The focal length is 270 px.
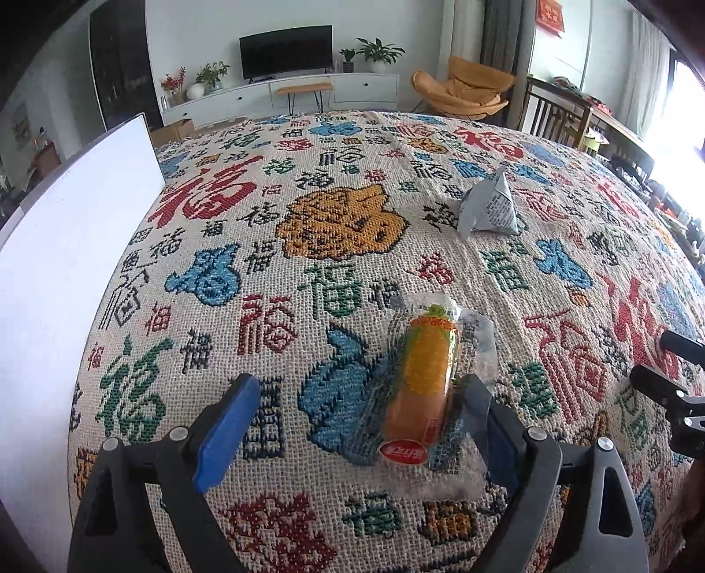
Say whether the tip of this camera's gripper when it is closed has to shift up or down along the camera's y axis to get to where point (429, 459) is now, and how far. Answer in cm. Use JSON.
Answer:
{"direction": "down", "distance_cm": 3.0}

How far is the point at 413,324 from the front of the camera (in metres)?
0.118

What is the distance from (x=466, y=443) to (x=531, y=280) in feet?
0.392

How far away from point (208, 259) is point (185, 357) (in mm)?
74

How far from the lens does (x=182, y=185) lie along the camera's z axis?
240mm

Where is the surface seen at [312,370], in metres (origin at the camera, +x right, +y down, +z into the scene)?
(-0.020, 0.031, 0.121)

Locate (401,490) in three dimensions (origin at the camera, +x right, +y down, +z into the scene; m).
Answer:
(0.018, 0.075, 0.089)

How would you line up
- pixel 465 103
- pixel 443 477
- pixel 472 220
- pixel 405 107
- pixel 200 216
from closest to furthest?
pixel 443 477, pixel 472 220, pixel 200 216, pixel 465 103, pixel 405 107

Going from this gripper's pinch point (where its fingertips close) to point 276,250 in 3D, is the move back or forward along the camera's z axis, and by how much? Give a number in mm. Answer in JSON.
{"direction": "forward", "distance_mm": 39}

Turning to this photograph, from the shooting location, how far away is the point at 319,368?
4.81 inches

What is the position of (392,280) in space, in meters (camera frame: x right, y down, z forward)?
(0.021, -0.013, 0.154)

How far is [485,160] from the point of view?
10.94 inches

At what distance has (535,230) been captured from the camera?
0.629ft

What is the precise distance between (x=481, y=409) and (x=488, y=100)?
6.474 feet

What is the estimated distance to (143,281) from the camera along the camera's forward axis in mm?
154

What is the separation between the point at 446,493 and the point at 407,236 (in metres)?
0.153

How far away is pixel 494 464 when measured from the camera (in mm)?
69

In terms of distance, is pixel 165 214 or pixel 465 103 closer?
pixel 165 214

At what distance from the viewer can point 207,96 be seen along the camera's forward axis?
5.688 ft

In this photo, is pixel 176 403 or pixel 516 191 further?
pixel 516 191

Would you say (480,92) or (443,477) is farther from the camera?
(480,92)

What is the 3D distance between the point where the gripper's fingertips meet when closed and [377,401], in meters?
0.022

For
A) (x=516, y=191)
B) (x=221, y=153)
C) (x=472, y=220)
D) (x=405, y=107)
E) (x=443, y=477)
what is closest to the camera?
(x=443, y=477)

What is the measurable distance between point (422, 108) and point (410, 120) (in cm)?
174.5

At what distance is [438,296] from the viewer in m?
0.148

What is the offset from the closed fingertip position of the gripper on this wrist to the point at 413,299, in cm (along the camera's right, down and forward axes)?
(3.1, -3.7, 1.6)

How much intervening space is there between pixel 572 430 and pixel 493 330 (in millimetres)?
74
